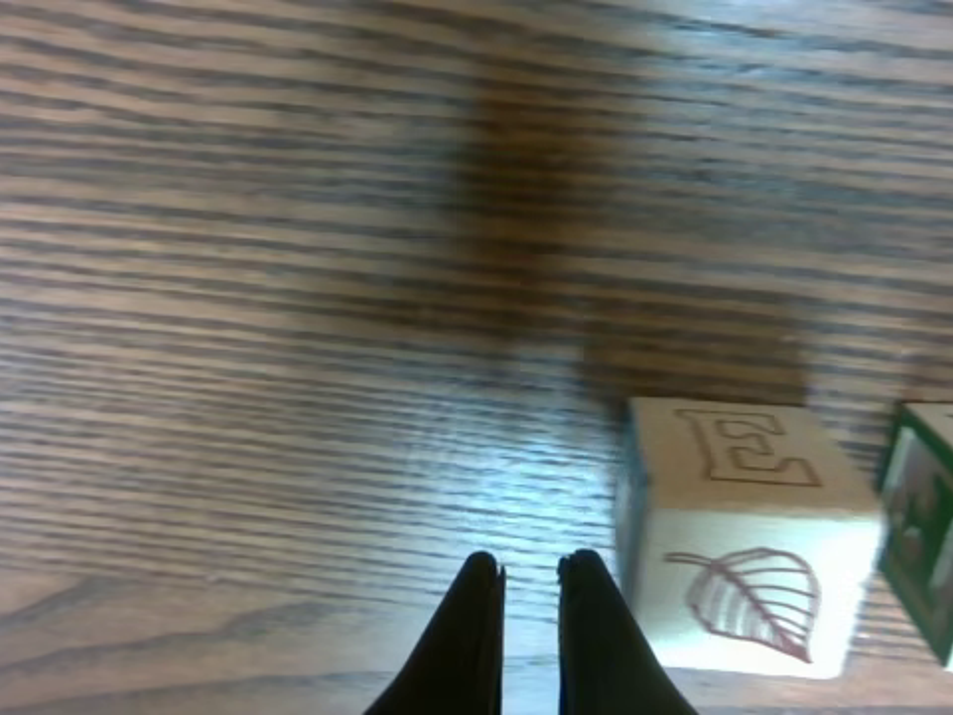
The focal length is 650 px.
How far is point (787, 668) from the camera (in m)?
0.09
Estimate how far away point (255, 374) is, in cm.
11.2
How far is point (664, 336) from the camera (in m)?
0.10
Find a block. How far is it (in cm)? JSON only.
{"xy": [747, 505], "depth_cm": 8.3}
